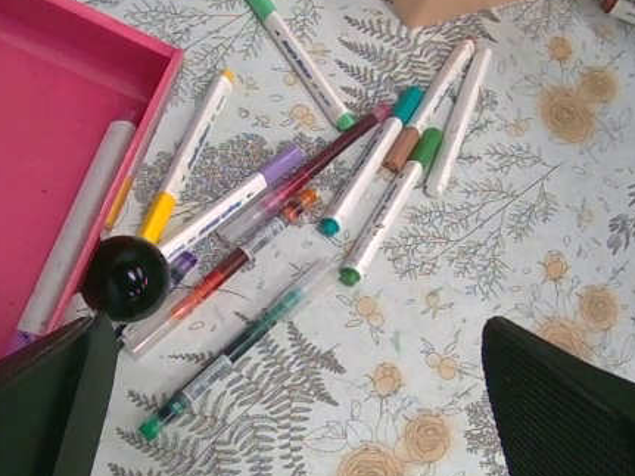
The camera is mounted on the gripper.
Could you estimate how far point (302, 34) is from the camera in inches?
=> approx. 17.0in
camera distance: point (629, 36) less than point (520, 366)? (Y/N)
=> N
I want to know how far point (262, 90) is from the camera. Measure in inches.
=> approx. 16.2in
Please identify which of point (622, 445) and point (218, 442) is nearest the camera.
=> point (622, 445)
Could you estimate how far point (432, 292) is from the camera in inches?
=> approx. 15.4in
